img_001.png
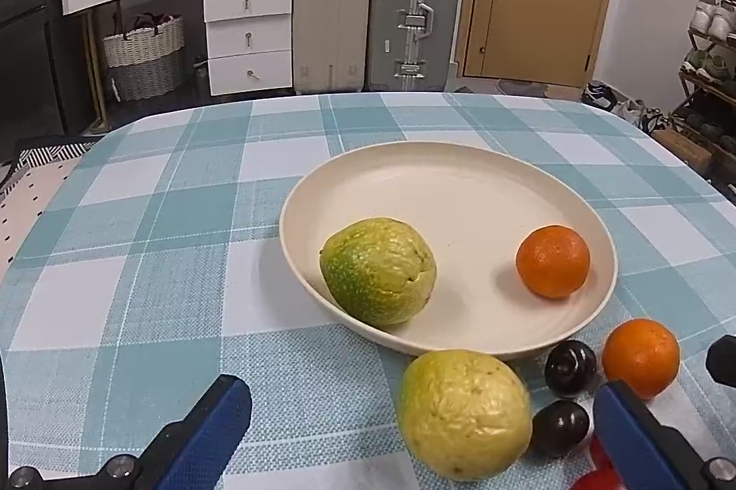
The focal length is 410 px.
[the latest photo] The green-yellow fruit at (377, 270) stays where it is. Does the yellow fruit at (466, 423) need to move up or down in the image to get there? up
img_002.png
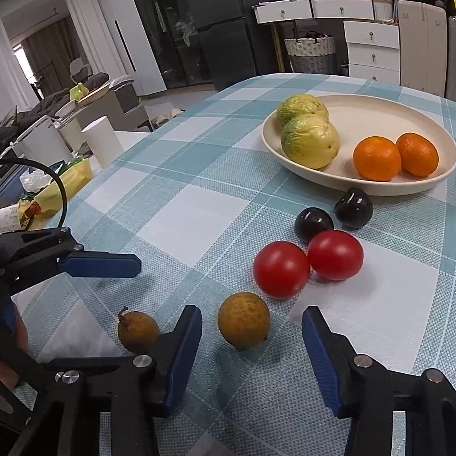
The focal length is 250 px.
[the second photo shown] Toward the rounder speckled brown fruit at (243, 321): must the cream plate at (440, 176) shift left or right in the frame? left
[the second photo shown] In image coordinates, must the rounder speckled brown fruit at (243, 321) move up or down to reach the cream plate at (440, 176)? up
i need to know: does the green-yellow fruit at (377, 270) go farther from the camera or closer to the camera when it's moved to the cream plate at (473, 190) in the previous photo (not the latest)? farther
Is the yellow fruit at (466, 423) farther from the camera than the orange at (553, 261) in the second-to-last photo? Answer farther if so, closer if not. closer
